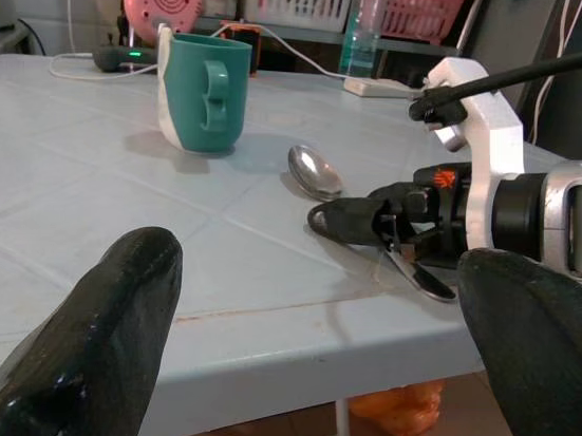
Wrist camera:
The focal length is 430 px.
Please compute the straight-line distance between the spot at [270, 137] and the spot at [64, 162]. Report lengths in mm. approx 209 millimetres
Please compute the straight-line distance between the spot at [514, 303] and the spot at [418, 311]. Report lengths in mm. approx 162 millimetres
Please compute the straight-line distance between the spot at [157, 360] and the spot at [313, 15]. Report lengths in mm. approx 867 millimetres
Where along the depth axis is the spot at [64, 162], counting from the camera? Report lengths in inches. Roughly 13.5 inches.
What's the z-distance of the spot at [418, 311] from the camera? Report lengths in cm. It's 23.3 centimetres away.
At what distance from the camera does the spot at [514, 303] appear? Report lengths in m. Around 0.078 metres.
